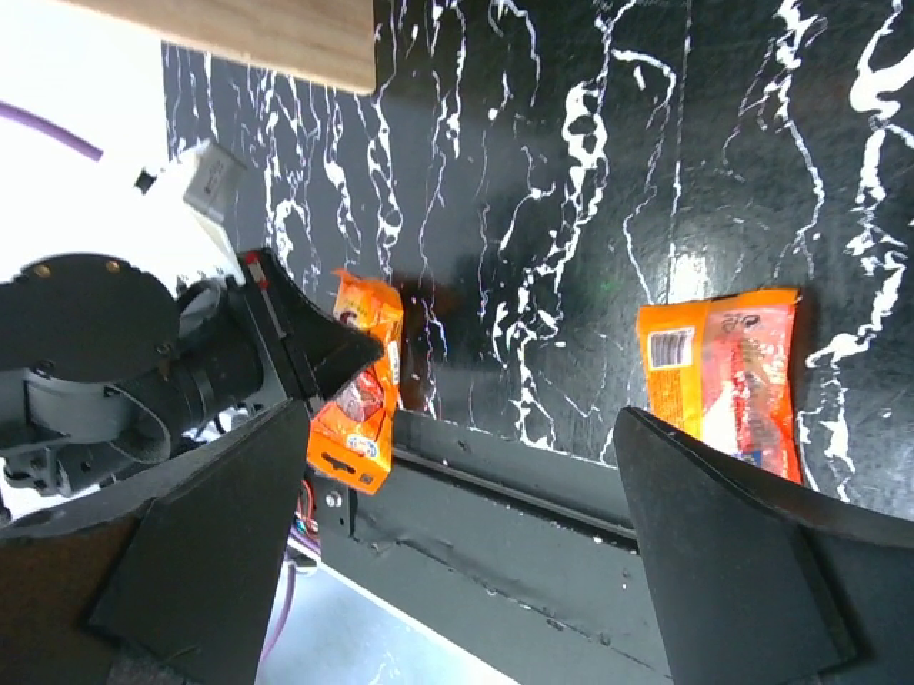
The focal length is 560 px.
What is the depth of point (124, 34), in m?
0.626
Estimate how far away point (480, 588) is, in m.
0.375
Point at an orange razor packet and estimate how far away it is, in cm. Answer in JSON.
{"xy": [716, 356], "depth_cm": 24.0}
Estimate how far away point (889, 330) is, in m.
0.216
